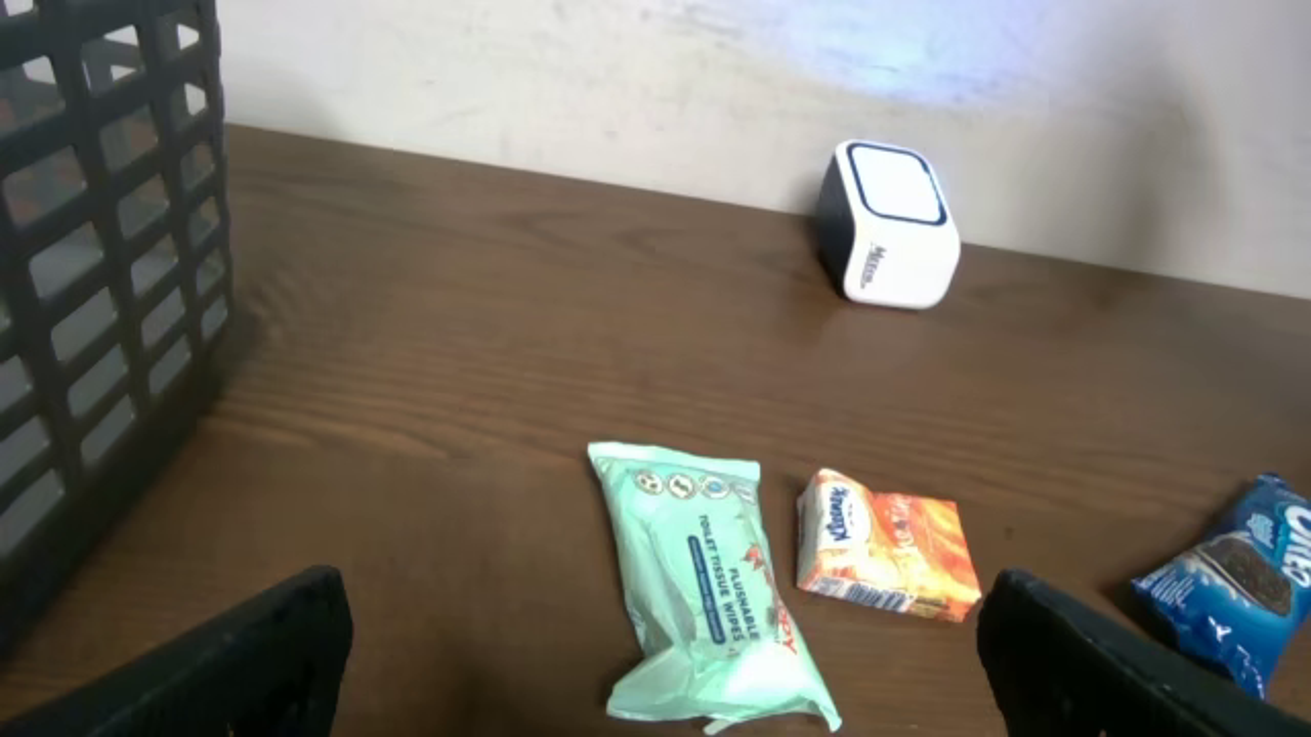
Between the blue Oreo pack and the wipes packet located at (726, 668), the object deeper in the scene is the blue Oreo pack.
The breadth of the orange packet located at (881, 551) is about 5.3 cm.
Tip to tip, the orange packet located at (881, 551) measures about 7.6 cm.
